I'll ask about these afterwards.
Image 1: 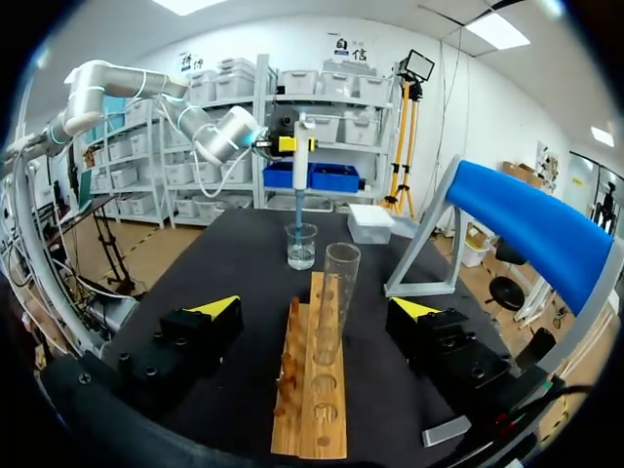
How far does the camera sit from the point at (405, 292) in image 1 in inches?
14.0
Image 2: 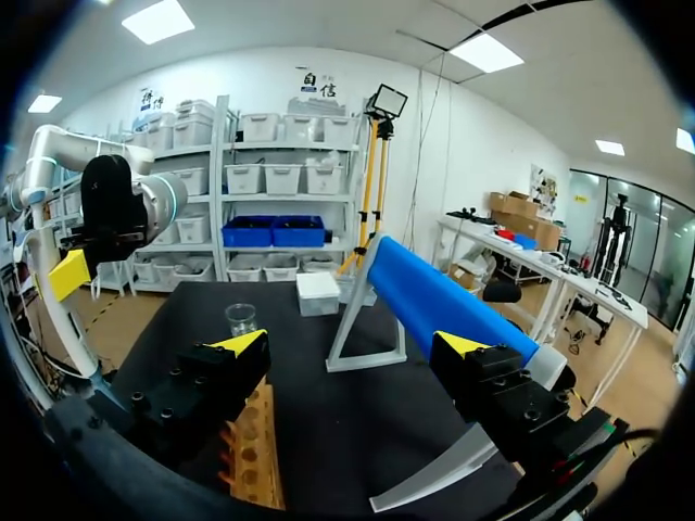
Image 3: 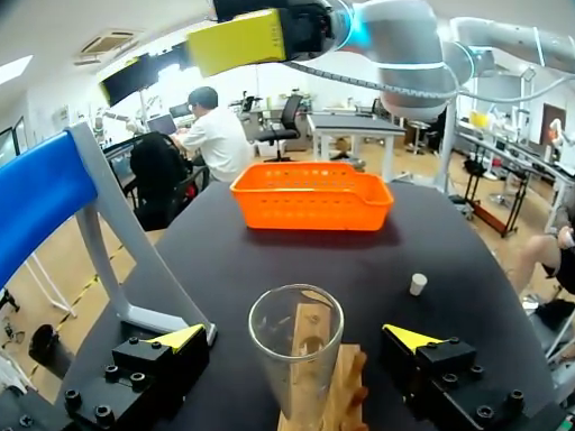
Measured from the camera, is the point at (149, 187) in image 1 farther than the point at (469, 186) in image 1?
yes
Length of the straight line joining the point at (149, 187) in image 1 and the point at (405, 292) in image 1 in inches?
106.7
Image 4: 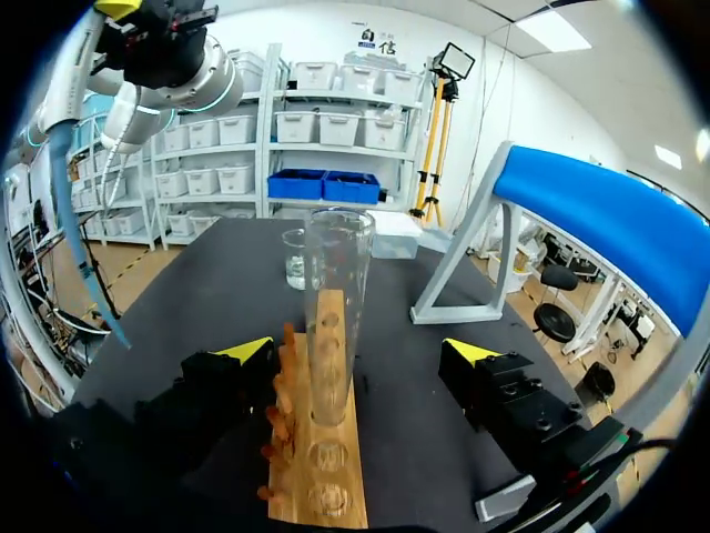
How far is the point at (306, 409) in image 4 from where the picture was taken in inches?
4.9
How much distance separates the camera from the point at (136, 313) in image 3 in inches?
10.6
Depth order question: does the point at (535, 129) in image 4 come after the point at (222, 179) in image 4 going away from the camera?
yes
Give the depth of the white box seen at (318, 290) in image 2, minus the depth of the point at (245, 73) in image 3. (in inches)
-152.5
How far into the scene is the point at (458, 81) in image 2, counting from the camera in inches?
83.7
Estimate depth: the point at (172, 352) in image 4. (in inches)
8.3
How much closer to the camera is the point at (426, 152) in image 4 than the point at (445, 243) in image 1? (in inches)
26.1
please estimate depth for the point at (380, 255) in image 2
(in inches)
12.8
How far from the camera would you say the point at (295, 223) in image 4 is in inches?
24.7
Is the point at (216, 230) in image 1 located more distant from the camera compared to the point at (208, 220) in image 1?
no
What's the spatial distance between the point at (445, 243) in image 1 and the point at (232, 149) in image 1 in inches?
97.7
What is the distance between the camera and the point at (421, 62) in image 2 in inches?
73.2
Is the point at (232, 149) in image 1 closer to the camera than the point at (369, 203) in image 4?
yes
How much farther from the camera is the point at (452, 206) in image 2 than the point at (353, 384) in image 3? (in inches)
100.6
